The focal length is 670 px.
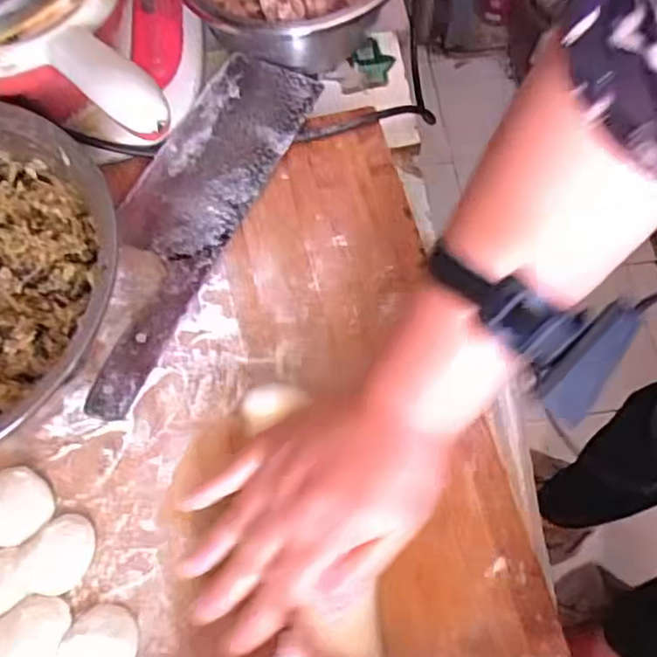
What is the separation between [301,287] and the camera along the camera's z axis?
48.1 centimetres

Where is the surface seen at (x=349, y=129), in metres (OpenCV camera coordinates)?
(0.016, -0.156, 0.530)

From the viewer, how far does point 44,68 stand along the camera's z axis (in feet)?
1.44

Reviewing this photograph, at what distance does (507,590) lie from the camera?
395 millimetres

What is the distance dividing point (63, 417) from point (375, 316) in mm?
221

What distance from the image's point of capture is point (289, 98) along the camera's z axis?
21.39 inches

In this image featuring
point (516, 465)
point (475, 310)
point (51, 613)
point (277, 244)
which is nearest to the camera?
point (475, 310)

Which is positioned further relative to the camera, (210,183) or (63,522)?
(210,183)

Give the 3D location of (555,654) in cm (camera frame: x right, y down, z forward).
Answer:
(12.8, 18.4, 38.0)

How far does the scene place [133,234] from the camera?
1.626ft

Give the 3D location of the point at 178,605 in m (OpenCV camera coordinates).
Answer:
(-0.087, 0.161, 0.391)

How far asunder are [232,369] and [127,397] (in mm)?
71

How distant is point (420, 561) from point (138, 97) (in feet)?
1.05

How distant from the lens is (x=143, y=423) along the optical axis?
44.6 cm

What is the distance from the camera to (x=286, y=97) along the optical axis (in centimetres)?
54.4

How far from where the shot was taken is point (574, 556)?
1173mm

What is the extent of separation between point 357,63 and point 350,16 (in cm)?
9.6

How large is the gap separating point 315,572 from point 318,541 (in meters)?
0.02

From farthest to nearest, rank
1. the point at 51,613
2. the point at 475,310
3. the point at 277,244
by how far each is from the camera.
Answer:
the point at 277,244 > the point at 51,613 > the point at 475,310

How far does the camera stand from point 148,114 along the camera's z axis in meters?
0.39

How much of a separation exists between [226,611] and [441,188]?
143.5 cm

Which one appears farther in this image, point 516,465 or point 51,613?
point 516,465

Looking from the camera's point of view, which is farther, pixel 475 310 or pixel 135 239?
pixel 135 239
